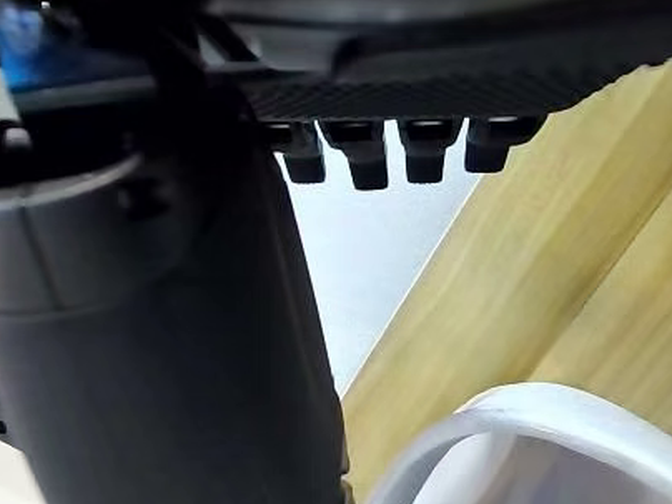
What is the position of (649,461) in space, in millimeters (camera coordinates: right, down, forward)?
(101, 67, 157)

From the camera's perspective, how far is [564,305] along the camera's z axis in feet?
0.583

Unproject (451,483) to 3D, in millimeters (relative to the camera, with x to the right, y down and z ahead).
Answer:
(45, 90, 196)

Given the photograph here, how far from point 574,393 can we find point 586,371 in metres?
0.013

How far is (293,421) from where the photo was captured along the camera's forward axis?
68mm

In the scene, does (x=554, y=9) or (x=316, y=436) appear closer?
(x=554, y=9)

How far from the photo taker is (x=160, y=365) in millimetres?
56

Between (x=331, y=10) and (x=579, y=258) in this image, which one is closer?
(x=331, y=10)

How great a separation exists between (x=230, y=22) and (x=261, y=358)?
0.038 metres

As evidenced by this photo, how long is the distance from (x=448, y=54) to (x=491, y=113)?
0.065 feet

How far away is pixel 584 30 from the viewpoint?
2.00 inches

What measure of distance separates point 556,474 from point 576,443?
0.026 metres

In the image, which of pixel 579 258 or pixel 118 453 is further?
pixel 579 258

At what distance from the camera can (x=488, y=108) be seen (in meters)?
0.070

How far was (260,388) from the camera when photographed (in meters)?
0.063

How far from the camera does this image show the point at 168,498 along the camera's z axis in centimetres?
6.3

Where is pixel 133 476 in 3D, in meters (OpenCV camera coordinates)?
(-0.023, 0.026, 0.061)

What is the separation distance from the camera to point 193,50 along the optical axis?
0.176 feet

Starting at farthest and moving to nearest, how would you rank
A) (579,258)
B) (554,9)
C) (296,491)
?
(579,258), (296,491), (554,9)

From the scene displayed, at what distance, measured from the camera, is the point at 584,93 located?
65 millimetres

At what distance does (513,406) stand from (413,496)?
0.050 metres

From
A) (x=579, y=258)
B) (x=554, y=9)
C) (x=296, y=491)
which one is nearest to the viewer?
(x=554, y=9)
